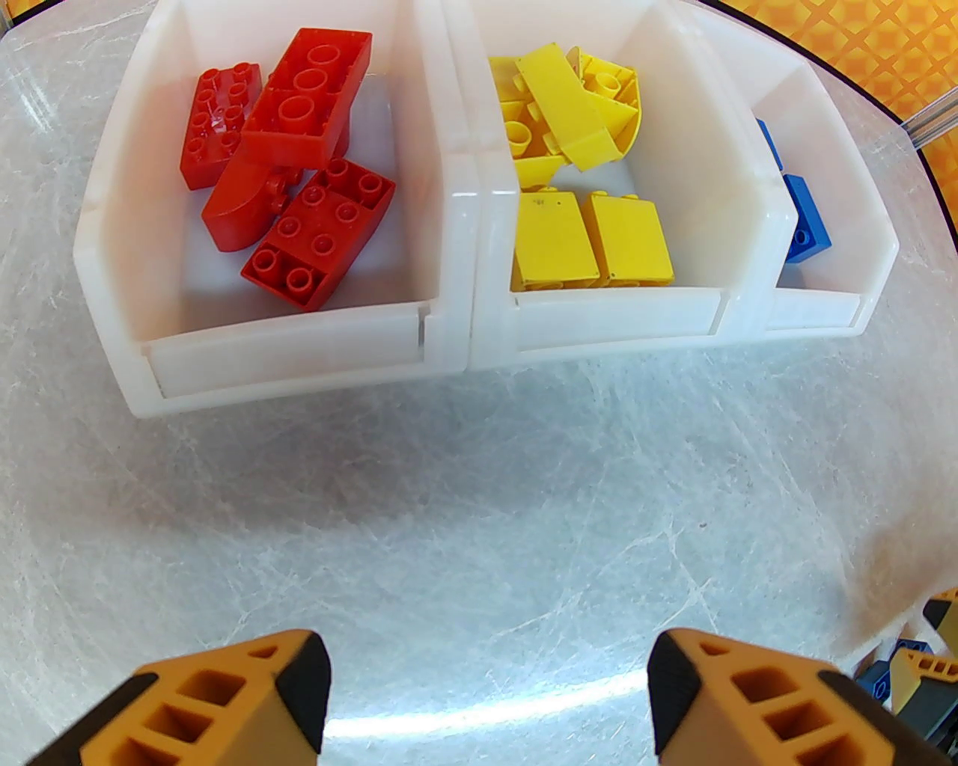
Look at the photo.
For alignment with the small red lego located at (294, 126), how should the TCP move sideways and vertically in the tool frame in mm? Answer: In its own frame, the gripper should go toward the small red lego located at (294, 126) by 53 mm left and 101 mm up.
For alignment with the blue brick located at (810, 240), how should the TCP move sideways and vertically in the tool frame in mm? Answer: In its own frame, the gripper should go toward the blue brick located at (810, 240) by 205 mm right and 61 mm up.
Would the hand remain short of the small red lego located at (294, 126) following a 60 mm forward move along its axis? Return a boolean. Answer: True
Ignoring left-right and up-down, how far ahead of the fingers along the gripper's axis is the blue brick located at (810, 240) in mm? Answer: The blue brick located at (810, 240) lies ahead of the gripper tips, along the gripper axis, by 175 mm.
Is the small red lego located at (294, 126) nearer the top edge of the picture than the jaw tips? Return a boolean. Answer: True.
